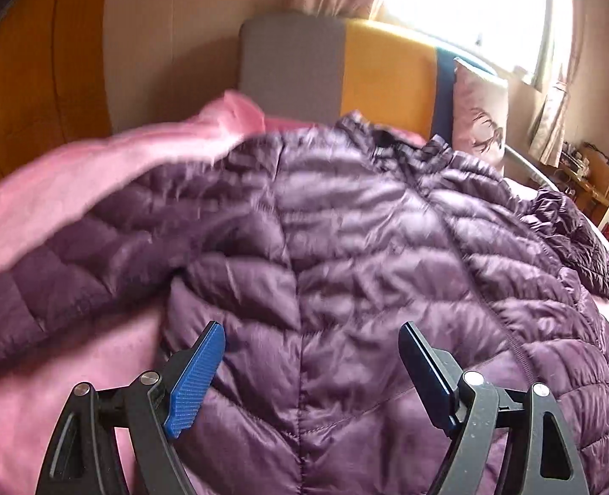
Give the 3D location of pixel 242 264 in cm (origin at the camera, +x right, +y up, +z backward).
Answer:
(-3.9, -1.1, -16.1)

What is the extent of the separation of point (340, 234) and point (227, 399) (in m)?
0.128

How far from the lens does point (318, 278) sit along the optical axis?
159 millimetres

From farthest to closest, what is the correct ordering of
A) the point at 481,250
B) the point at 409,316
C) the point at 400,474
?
the point at 481,250, the point at 409,316, the point at 400,474

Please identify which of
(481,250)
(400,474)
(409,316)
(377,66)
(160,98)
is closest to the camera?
(400,474)

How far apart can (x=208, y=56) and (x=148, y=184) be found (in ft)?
3.445

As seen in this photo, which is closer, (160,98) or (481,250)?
(481,250)

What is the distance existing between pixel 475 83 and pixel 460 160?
29.60 inches

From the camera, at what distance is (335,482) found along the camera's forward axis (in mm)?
82

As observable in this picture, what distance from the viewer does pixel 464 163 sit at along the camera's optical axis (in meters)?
0.307

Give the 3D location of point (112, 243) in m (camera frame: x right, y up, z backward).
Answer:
(-0.142, 0.004, -0.156)

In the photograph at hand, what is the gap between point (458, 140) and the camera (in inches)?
32.77

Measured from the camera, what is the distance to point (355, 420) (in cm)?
10.5

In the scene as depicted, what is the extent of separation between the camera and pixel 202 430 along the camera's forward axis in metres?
0.093

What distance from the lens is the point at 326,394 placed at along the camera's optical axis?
4.53 inches

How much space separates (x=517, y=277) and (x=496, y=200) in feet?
0.450

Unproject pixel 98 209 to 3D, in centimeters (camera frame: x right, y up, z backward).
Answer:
(-19.1, 3.8, -18.7)

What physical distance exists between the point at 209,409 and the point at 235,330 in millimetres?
46

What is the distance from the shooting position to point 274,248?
0.168 meters

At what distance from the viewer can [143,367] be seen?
4.75 inches

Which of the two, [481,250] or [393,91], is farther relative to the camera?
[393,91]

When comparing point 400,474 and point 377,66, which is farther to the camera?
point 377,66
